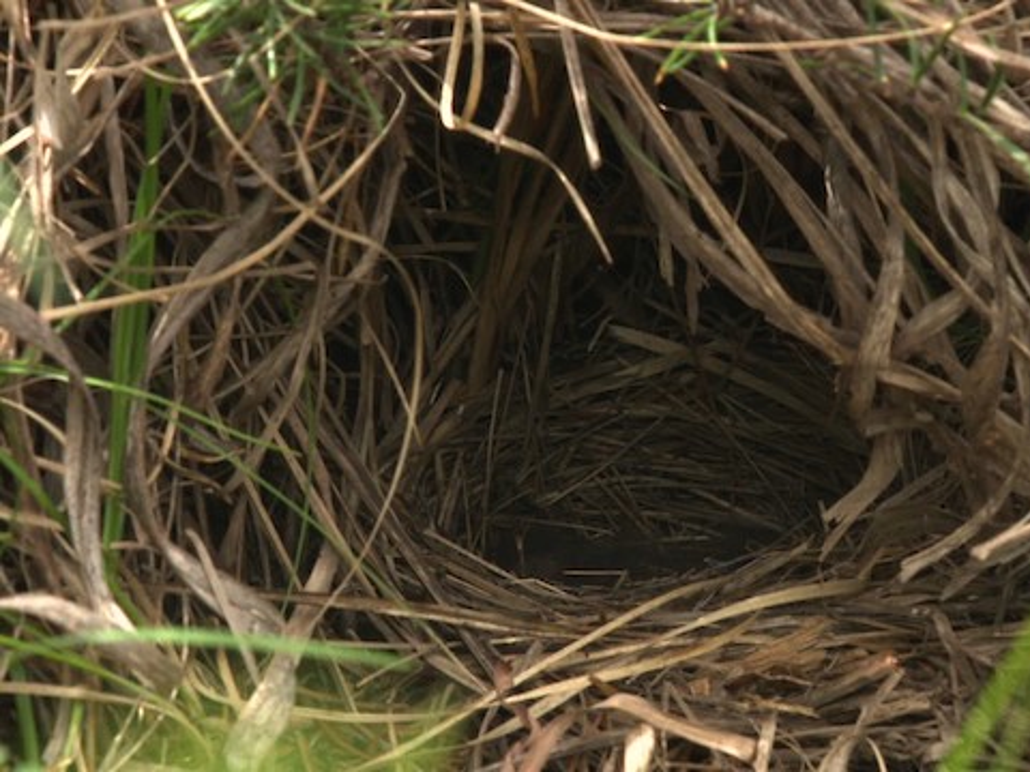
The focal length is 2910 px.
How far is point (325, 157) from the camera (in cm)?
38.0
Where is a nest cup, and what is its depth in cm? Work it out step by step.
Position in the image: (638, 436)
Opposite edges: (423, 466), (840, 414)
Size in the image = sqrt((840 - 423)^2 + (466 - 414)^2) = 420 px
Actual size: about 7.0 cm
Distance from the camera = focal length * actual size / size in the image = 2910 * 7.0 / 420 = 48.5 cm
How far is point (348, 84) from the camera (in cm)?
37.1
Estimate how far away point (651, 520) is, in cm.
48.7
